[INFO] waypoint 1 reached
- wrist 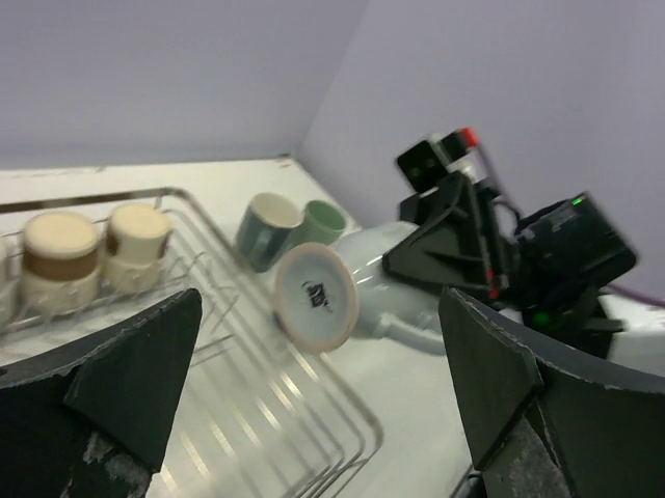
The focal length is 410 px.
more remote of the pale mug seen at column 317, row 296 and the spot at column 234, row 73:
The spot at column 234, row 73.
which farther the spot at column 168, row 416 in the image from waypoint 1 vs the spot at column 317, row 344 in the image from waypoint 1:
The spot at column 317, row 344 in the image from waypoint 1.
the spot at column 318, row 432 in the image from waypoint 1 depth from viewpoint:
493 millimetres.
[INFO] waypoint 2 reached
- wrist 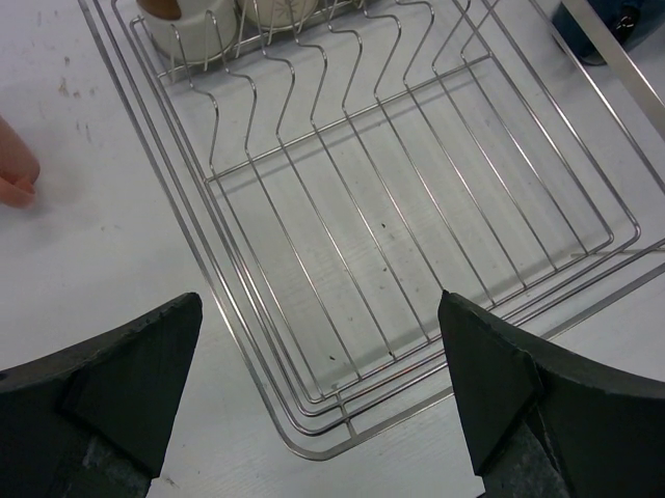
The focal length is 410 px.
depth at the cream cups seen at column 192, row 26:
305 millimetres.
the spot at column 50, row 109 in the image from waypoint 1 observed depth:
570 millimetres.
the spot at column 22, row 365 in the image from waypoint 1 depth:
85 millimetres.
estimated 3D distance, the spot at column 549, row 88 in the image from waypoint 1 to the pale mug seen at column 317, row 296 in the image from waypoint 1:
641 millimetres.
